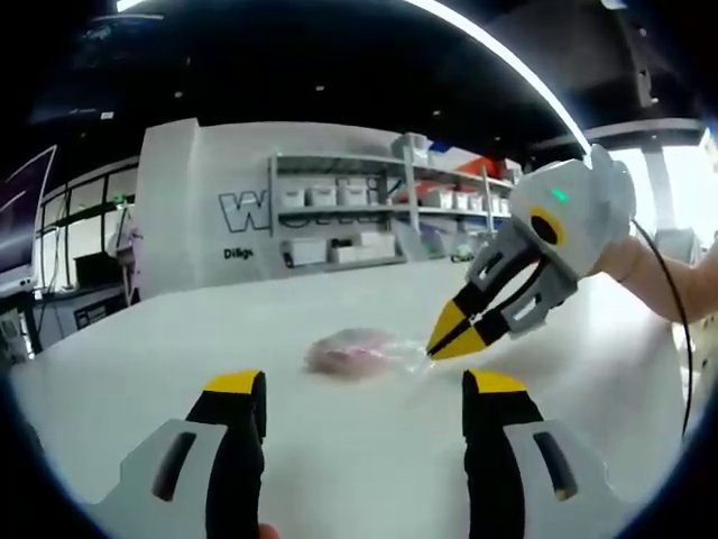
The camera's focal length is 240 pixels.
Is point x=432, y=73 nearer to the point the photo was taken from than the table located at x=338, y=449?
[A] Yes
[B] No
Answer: [B]
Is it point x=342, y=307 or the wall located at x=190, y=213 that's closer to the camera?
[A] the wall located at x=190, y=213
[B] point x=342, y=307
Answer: [B]
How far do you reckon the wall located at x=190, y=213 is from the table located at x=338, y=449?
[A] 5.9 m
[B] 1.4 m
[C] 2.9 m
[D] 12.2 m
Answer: [C]
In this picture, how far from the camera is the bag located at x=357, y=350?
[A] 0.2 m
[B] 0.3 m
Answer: [A]
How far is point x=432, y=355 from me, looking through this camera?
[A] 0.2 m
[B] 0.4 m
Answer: [A]
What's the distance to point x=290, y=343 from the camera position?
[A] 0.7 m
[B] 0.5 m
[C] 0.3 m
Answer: [C]
